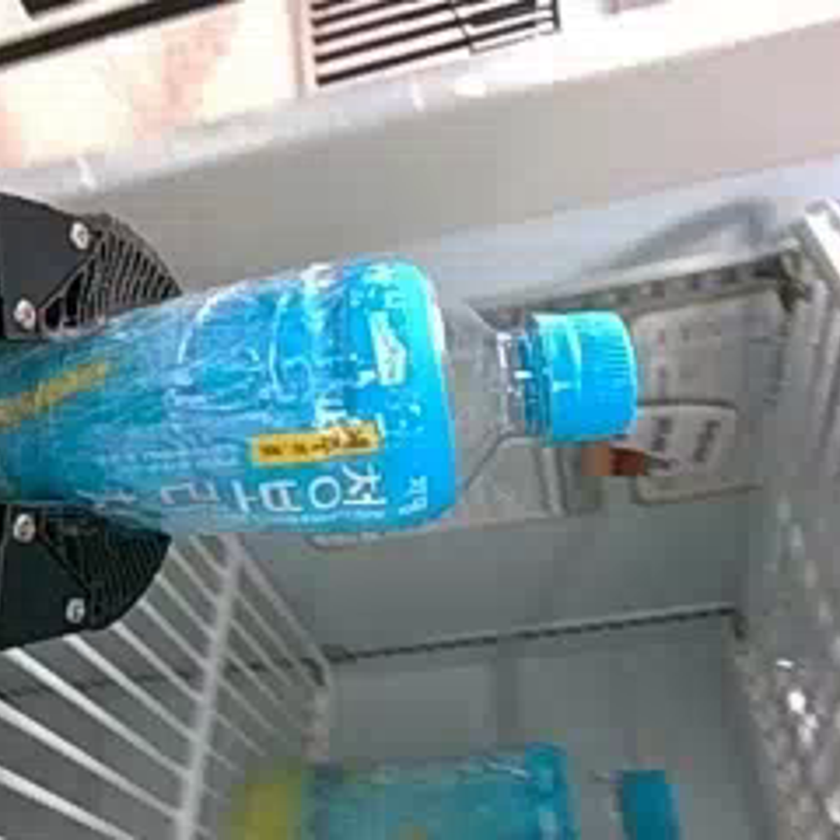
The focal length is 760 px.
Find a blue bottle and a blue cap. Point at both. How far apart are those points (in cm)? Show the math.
Blue bottle: at (302, 400), depth: about 11.1 cm
Blue cap: at (582, 365), depth: about 11.9 cm
Gap across the image: about 4.3 cm
Depth gap = 11.9 - 11.1 = 0.8 cm
Distance = sqrt(gap across the image^2 + depth gap^2) = sqrt(4.3^2 + 0.8^2) = 4.4 cm
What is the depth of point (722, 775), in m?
0.46
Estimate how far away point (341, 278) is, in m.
0.12
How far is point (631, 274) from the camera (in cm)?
29.4
